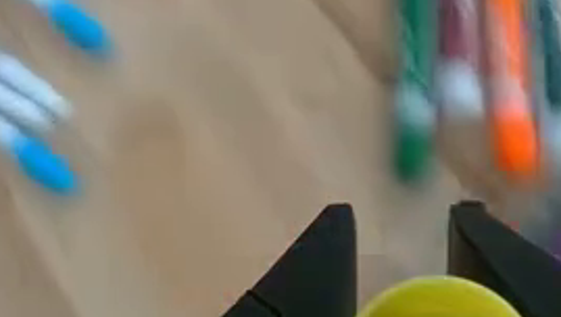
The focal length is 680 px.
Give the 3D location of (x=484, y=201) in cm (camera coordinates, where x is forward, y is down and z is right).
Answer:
(29.7, 1.9, 9.2)

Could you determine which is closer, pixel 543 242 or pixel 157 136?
pixel 543 242

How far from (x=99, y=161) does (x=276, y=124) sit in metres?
0.090

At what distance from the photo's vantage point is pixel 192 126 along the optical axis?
0.336 meters

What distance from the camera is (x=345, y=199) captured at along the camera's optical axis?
31.2 cm

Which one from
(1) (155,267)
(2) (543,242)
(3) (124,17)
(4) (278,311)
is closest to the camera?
(4) (278,311)

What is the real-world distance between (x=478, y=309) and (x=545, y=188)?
24.6 centimetres

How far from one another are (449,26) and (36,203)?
21.7 centimetres

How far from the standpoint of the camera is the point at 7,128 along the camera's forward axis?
350 millimetres

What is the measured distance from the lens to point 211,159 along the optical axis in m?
0.330

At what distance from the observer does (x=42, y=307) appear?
33.6cm

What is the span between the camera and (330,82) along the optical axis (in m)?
0.324

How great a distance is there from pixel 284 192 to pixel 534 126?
0.117 m

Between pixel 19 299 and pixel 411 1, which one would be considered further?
pixel 19 299

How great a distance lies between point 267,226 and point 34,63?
0.153m

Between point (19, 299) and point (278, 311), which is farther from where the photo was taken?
point (19, 299)

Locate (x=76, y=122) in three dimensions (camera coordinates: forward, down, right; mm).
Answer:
(351, -19, -101)

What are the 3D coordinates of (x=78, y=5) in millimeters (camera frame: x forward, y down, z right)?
(364, -81, -105)

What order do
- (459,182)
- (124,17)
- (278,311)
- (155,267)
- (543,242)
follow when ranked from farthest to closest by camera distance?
(124,17)
(155,267)
(459,182)
(543,242)
(278,311)

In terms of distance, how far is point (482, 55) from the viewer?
0.971 ft

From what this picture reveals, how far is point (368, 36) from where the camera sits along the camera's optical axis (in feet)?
1.064

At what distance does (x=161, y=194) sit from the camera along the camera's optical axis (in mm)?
333

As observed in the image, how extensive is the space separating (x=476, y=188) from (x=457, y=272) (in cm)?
21.0
